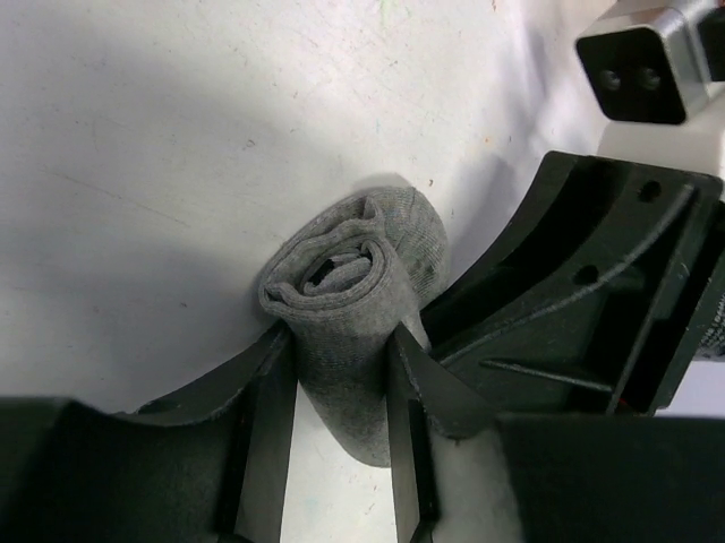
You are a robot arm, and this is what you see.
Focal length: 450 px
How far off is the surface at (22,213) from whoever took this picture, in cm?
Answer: I'd estimate 9 cm.
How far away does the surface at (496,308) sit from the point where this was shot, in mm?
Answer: Maybe 181 mm.
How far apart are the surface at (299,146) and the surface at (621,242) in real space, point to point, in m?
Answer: 0.11 m
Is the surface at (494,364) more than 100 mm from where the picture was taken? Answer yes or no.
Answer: yes
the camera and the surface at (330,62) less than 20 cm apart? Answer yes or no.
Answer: yes
